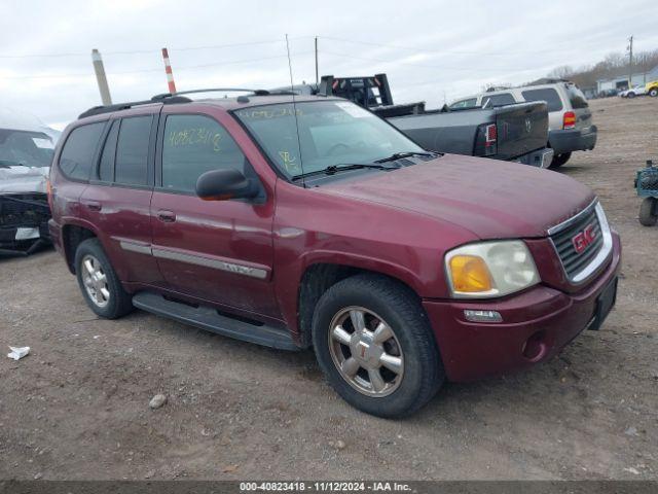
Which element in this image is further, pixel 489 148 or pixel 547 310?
pixel 489 148

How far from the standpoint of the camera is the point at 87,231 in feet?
16.1

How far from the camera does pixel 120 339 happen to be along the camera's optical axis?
4.47m

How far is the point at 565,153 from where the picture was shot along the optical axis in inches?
440

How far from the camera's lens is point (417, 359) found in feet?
8.87

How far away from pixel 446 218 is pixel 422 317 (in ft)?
1.66

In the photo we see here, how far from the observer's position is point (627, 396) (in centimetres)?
300

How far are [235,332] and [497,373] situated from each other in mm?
1711

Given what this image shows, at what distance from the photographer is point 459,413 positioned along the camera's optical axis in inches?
119

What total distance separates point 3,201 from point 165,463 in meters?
5.98

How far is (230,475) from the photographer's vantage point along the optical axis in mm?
2670

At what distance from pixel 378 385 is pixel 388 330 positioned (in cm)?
35

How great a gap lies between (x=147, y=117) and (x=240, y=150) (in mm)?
1150

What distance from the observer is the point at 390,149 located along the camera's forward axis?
396cm

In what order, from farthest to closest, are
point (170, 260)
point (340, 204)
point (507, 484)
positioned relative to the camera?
point (170, 260) > point (340, 204) > point (507, 484)

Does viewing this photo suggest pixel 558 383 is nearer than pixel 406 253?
No

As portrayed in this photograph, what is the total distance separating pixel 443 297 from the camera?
8.43ft

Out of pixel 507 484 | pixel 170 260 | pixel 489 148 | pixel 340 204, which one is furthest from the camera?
pixel 489 148

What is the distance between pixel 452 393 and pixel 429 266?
1.04 m

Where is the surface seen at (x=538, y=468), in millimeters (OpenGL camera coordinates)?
(977, -1035, -2525)

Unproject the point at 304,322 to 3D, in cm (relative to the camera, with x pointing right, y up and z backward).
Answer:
(-15, -46, -327)

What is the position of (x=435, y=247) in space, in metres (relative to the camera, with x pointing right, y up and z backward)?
(0.50, 0.00, -2.56)

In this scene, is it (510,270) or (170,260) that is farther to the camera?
(170,260)
